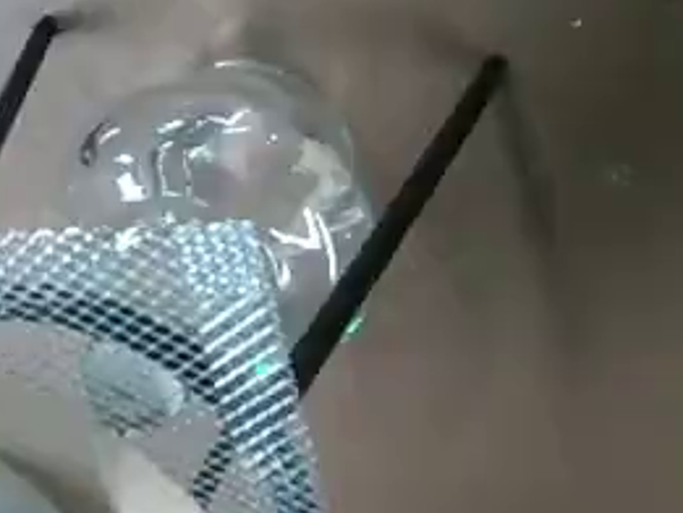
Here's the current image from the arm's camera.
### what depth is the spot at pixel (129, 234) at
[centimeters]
13.1 centimeters.

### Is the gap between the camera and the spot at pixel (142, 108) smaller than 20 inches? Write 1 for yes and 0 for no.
1

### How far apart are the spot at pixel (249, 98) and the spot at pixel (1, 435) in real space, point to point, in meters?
0.110 meters.

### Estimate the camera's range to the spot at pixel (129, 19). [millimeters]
247 millimeters.

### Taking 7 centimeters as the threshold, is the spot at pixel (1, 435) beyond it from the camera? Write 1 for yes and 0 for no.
1

